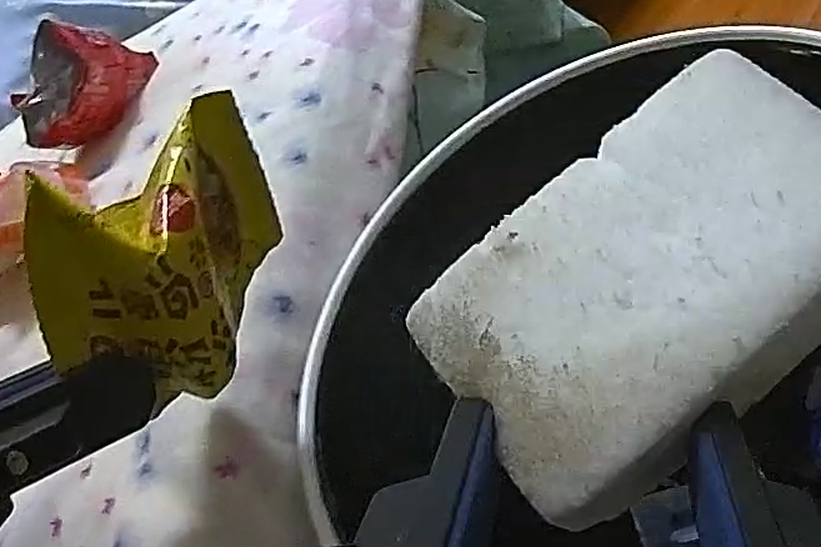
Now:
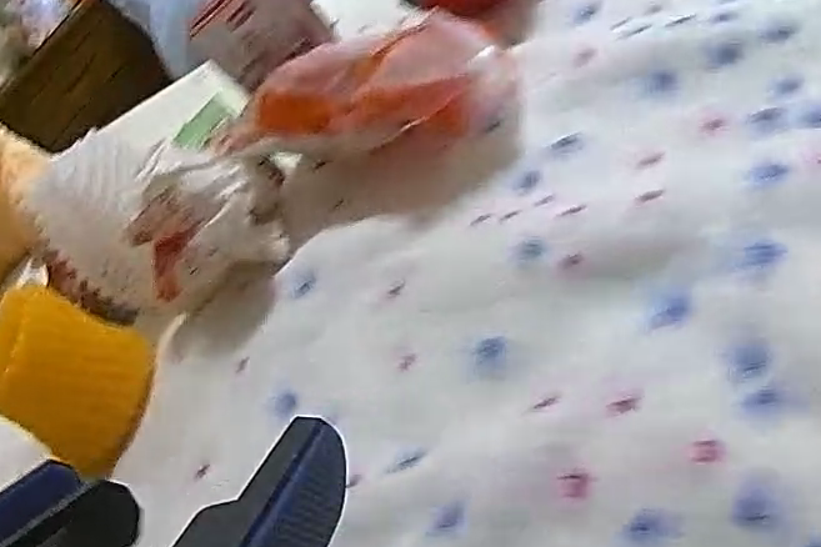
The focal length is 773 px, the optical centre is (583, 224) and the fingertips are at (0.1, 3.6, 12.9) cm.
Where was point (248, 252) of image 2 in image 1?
out of view
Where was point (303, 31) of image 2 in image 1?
out of view
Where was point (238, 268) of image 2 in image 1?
out of view
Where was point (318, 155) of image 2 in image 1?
out of view
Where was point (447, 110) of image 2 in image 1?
[26, 245]
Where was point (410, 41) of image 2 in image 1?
out of view
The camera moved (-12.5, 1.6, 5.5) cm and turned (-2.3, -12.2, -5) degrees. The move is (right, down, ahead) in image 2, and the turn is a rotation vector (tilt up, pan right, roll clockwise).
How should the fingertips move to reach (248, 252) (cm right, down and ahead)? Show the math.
Match in image 1: out of view, so can't triangulate
Depth by eye ≈ 27.6 cm
Right of the camera ≈ -12.8 cm
Down from the camera ≈ 1.1 cm
From the fingertips = (right, down, depth) - fingertips = (-12.8, 1.1, 27.6) - (0.1, 3.6, 12.9) = (-12.9, -2.5, 14.7) cm
Between the fingers? no
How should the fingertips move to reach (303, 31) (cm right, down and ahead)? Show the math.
Match in image 1: out of view, so can't triangulate
Depth by eye ≈ 29.3 cm
Right of the camera ≈ -11.4 cm
Down from the camera ≈ -7.9 cm
From the fingertips = (right, down, depth) - fingertips = (-11.4, -7.9, 29.3) - (0.1, 3.6, 12.9) = (-11.5, -11.5, 16.4) cm
Between the fingers? no
